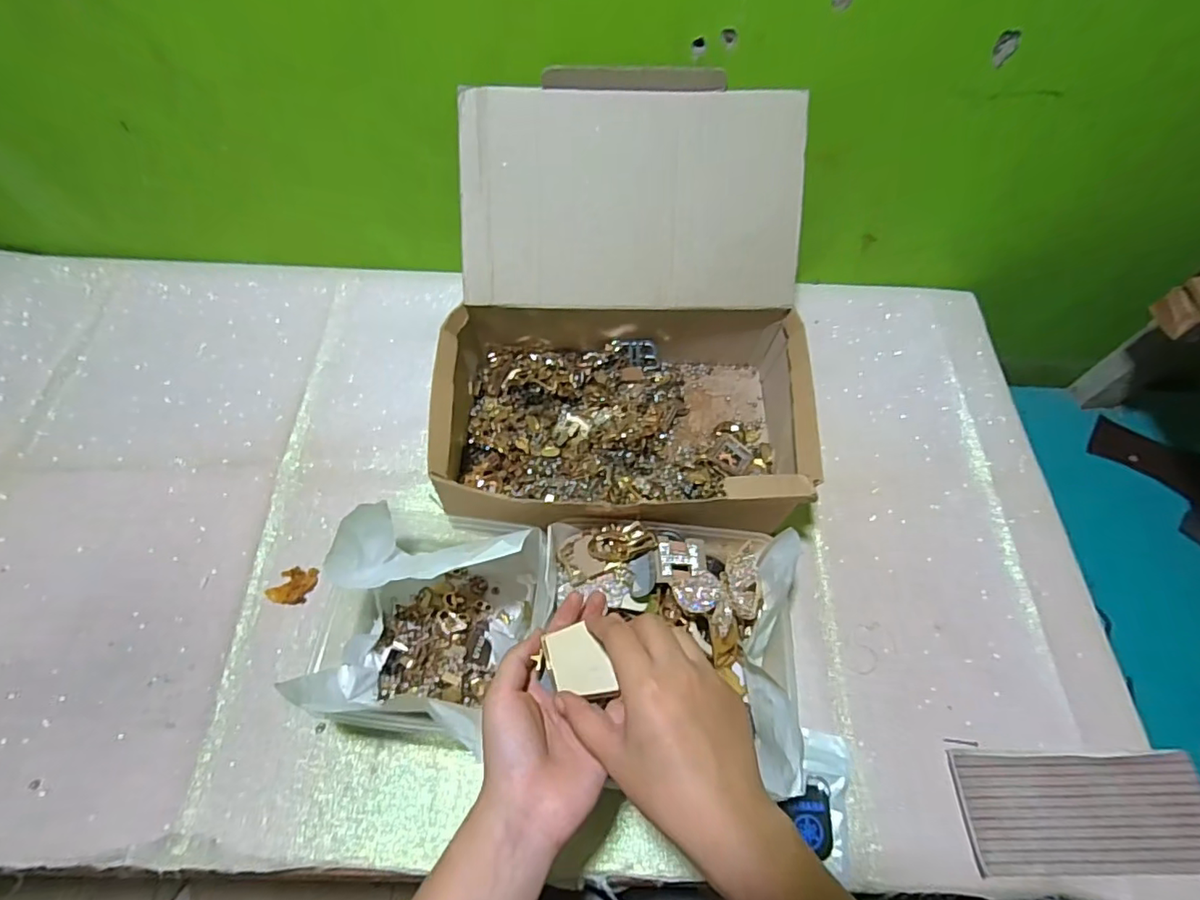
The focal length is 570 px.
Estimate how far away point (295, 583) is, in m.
0.511
